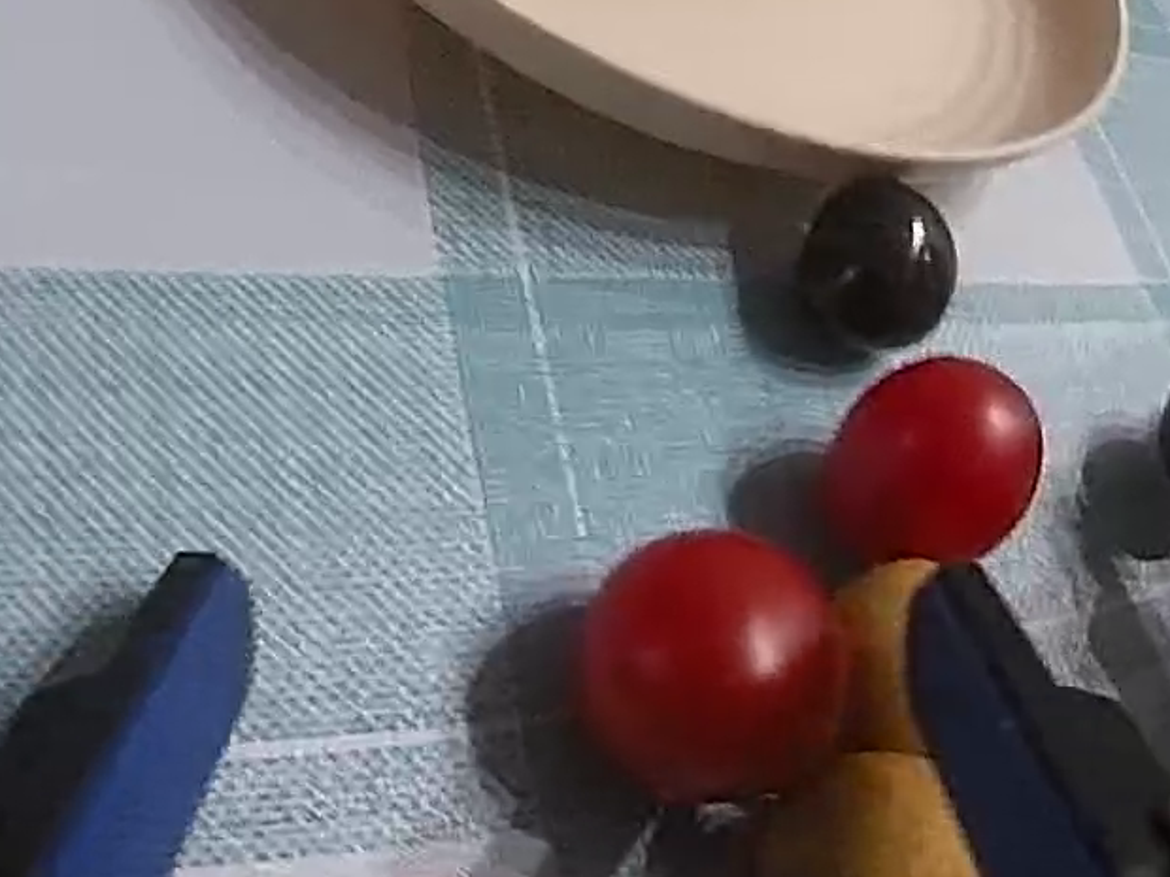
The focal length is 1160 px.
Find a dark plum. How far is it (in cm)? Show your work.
Pixel: (874, 263)
Edge pixels: (824, 348), (924, 195)
Size in pixels = sqrt((924 - 824)^2 + (348 - 195)^2) = 183 px
Real size ≈ 2.8 cm
Distance = focal length * real size / size in pixels = 1160 * 2.8 / 183 = 17.7 cm
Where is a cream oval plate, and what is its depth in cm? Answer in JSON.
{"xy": [855, 33], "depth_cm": 22.6}
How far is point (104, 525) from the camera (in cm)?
12.6
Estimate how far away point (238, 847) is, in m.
0.11
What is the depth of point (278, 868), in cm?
11.2
